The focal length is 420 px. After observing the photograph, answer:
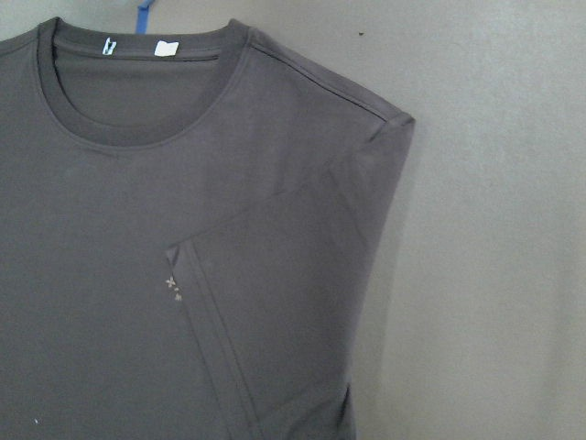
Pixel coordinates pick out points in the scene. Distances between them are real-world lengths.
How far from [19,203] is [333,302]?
278mm

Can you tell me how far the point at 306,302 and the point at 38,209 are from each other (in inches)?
9.40

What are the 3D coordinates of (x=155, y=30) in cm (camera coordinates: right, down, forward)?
(-11.7, -15.8, 35.6)

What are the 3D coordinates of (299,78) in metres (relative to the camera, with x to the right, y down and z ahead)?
(0.004, -0.106, 0.320)

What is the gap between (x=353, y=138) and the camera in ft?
0.995

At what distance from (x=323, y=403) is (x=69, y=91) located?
12.92 inches

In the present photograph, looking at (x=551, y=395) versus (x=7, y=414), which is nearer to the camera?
(x=551, y=395)

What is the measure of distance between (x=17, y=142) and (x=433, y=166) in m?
0.347

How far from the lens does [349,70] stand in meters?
0.313

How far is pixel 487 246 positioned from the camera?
274mm

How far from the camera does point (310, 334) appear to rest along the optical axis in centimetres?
28.8

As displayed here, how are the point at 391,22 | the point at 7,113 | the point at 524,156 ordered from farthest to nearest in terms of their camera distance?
1. the point at 7,113
2. the point at 391,22
3. the point at 524,156

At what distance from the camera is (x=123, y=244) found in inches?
13.02

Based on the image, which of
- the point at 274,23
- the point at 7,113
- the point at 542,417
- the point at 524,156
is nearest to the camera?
the point at 542,417

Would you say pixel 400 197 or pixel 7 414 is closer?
pixel 400 197

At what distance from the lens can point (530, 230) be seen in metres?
0.270

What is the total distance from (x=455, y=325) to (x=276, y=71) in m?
0.223

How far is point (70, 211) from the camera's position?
0.346 meters

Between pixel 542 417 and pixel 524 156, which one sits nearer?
pixel 542 417

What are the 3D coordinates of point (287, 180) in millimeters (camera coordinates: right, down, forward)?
(-5, -28, 309)

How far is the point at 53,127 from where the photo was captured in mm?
363

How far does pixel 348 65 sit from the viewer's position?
0.314 meters

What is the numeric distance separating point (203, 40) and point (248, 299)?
21.0 cm
